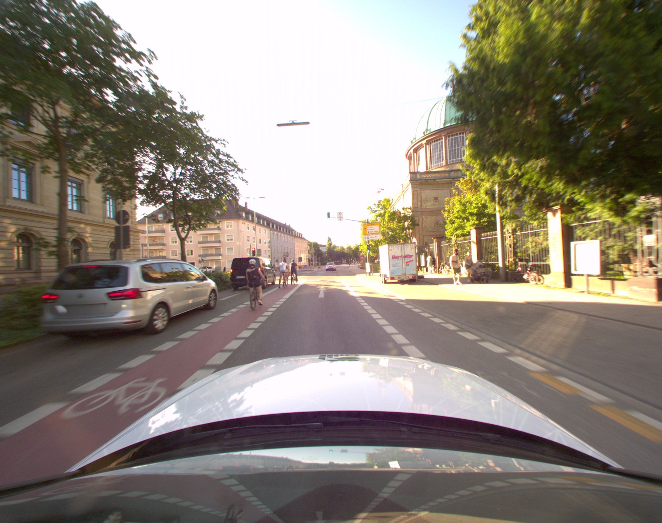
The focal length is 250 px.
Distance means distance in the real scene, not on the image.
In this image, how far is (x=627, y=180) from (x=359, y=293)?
993cm

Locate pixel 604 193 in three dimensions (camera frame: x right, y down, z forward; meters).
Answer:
(8.86, -2.18, 8.17)

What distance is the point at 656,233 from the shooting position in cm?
772

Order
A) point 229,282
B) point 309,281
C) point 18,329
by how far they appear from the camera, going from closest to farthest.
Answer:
point 18,329, point 229,282, point 309,281

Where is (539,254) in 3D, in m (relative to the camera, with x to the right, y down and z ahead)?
(9.18, -0.25, 11.14)

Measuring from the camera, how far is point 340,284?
17.7m

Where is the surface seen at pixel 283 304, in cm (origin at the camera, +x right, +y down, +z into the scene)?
(-195, 165, 934)

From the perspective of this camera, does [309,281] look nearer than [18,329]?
No

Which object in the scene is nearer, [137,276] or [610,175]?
[137,276]

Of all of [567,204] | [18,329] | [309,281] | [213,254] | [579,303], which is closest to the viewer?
[18,329]

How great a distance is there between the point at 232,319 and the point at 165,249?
56.1 m

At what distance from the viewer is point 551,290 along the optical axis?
31.5ft

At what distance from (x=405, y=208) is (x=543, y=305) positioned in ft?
66.8

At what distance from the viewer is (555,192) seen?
9.88 m

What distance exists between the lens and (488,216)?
18.4 m

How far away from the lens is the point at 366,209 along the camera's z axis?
92.2ft

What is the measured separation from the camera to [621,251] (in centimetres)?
877

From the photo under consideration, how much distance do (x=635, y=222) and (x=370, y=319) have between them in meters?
8.67

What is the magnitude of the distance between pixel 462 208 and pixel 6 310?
942 inches

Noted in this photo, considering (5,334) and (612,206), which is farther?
(612,206)

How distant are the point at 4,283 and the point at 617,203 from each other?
3043cm

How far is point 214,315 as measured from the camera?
7613mm

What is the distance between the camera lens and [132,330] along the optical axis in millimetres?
5023
